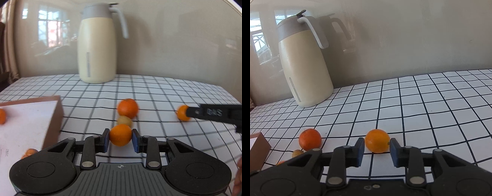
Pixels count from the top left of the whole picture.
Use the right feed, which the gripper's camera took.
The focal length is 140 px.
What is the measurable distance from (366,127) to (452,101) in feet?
0.600

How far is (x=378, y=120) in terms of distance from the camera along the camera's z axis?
0.855ft

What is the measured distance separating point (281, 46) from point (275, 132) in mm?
237

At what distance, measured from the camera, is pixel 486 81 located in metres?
0.286

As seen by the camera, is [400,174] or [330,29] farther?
[330,29]

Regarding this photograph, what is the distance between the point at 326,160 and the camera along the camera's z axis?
0.084 metres

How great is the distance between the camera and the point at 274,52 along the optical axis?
18.29 inches

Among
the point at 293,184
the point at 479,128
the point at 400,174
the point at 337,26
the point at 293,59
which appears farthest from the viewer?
the point at 337,26

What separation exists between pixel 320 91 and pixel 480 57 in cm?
53.4

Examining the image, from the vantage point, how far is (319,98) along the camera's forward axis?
1.258 feet

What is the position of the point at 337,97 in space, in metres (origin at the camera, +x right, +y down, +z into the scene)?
(-0.098, -0.002, 0.398)

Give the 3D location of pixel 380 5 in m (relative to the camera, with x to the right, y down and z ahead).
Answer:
(0.024, -0.277, 0.350)

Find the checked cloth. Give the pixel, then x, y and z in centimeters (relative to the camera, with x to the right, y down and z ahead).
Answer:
(454, 112), at (15.4, 2.4, 22.3)

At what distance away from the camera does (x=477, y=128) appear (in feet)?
0.562

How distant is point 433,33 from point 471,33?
13.6cm

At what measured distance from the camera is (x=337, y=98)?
0.391m

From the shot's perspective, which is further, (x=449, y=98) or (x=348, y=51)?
(x=348, y=51)

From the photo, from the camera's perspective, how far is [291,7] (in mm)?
371
